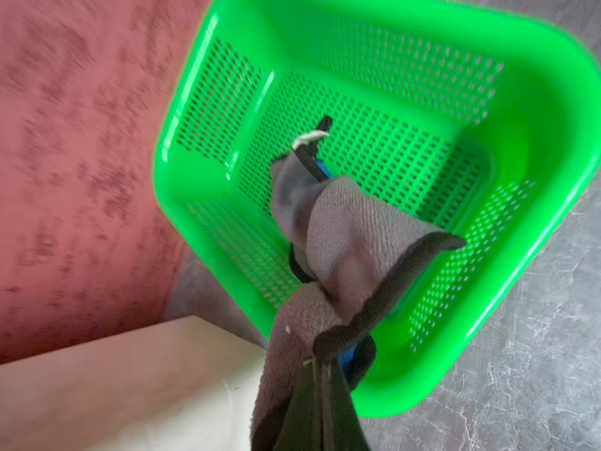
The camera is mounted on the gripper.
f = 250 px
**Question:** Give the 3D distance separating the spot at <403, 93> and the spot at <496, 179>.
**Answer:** 115mm or so.

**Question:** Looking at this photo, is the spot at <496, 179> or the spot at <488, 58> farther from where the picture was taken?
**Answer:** Probably the spot at <496, 179>.

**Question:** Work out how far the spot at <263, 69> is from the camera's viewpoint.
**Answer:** Close to 351mm.

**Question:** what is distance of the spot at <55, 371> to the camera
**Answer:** Maybe 256mm.

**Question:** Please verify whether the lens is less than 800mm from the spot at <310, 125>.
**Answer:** Yes.

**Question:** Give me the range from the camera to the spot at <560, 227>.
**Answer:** Around 186mm.

